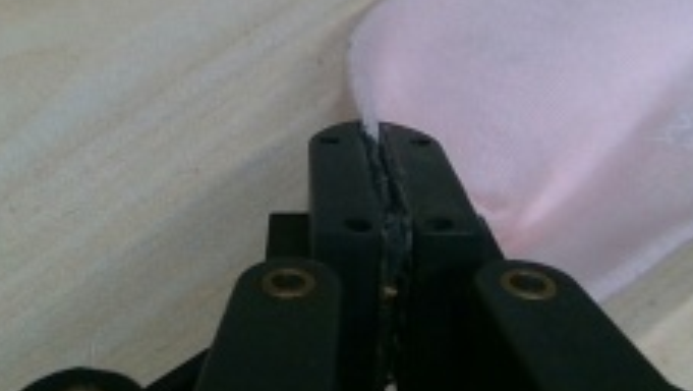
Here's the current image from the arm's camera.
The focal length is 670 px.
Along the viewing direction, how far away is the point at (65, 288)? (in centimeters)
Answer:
~11.4 centimeters
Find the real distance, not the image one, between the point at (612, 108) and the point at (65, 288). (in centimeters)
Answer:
~10.3 centimeters
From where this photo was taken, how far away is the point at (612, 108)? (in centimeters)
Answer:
~12.3 centimeters
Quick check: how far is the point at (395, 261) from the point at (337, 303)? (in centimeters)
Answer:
~1.6 centimeters
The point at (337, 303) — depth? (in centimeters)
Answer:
~6.9 centimeters
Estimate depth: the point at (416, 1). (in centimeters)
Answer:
~12.5 centimeters
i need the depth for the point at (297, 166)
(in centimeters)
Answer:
~12.5 centimeters
